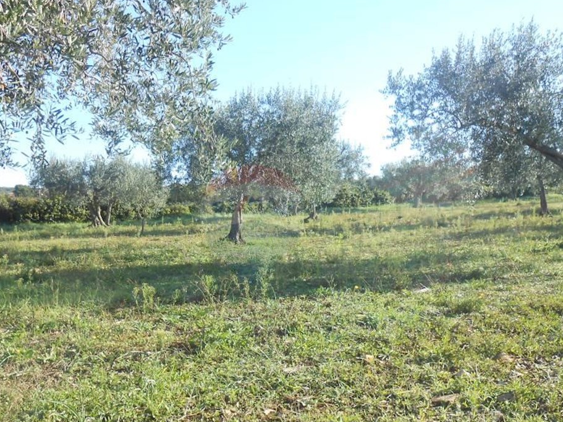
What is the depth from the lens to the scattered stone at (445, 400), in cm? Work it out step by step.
Edges: (431, 402), (459, 397)
Physical span across the line of sight ≈ 28.1 cm
Span in the image = sqrt((459 - 431)^2 + (402 - 397)^2) = 28 px
Focal length ≈ 390 px
Distance from the camera = focal length * physical span / span in the image = 390 * 28.1 / 28 = 391.4 cm
